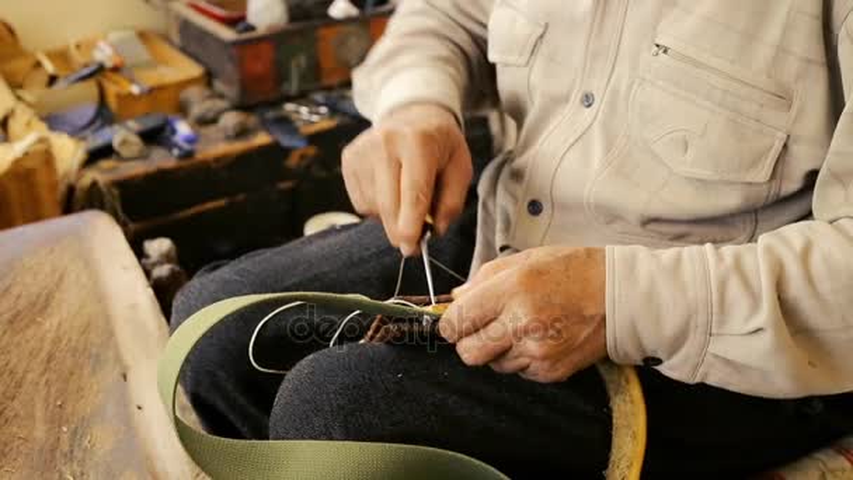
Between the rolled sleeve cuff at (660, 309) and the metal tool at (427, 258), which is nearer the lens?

The rolled sleeve cuff.

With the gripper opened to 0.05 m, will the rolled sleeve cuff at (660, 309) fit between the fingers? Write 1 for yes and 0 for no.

0

